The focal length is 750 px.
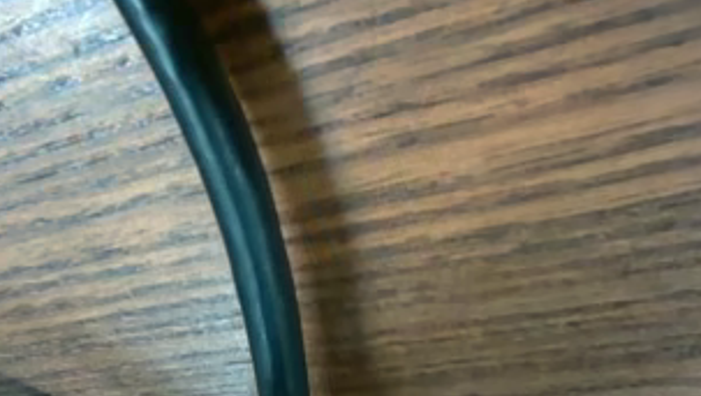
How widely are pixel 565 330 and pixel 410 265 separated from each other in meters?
0.017

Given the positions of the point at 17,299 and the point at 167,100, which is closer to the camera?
the point at 167,100

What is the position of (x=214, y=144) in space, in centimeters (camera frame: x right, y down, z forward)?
(-1.2, -0.5, 6.7)

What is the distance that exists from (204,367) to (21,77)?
3.9cm

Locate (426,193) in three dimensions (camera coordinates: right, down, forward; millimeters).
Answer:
(7, 0, 72)

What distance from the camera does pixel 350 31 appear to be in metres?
0.065

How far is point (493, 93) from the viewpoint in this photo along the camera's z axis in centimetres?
6.5

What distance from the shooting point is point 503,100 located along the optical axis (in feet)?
0.215

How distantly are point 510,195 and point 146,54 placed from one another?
3.5 cm

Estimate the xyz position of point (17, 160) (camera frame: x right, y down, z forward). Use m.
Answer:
(-0.036, -0.004, 0.078)

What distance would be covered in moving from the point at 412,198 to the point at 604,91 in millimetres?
19

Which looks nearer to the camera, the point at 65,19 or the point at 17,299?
the point at 65,19

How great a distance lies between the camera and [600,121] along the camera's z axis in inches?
2.56

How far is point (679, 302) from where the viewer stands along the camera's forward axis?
73 millimetres

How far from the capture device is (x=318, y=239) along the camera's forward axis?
77mm

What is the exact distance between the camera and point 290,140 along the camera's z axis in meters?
0.071

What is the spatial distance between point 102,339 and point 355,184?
0.132ft

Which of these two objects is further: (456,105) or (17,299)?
(17,299)

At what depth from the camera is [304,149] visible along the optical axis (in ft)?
0.235

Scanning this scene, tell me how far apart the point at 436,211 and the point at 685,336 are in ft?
0.091

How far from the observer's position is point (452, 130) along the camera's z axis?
0.068 meters
